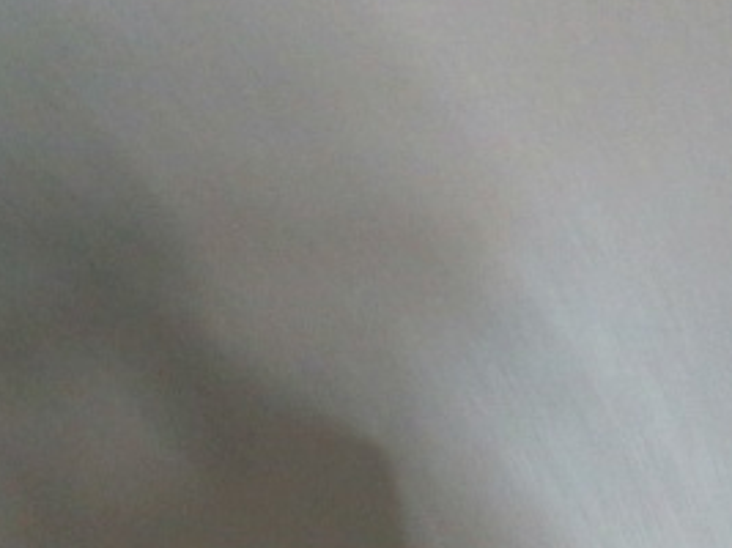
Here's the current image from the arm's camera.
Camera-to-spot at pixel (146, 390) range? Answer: 19.4 centimetres
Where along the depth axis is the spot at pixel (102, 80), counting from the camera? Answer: 19.6 centimetres
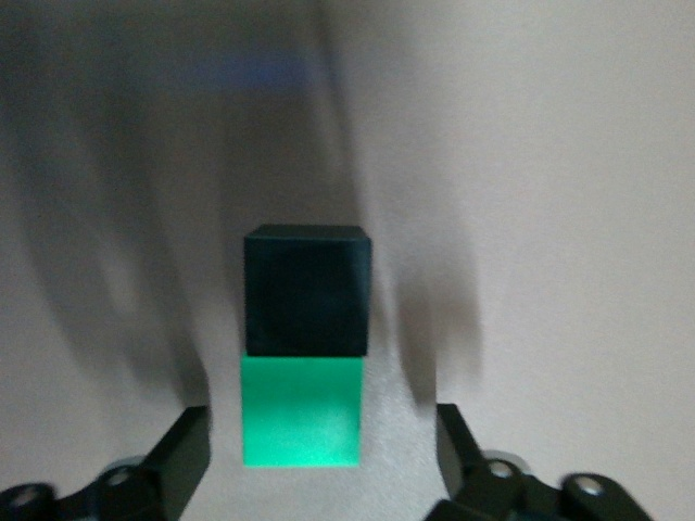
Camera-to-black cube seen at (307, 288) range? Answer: 11.9 centimetres
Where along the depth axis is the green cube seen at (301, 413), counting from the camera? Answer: 12.6 centimetres
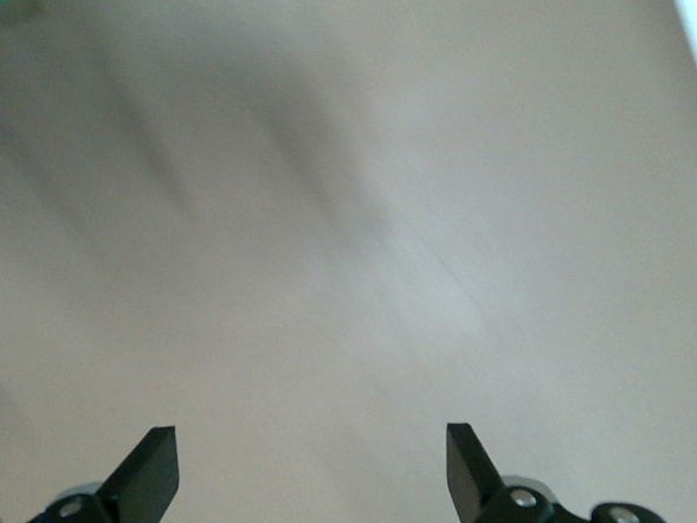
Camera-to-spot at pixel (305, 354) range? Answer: 36.7 centimetres
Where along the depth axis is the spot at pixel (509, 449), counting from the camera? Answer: 39.0 centimetres
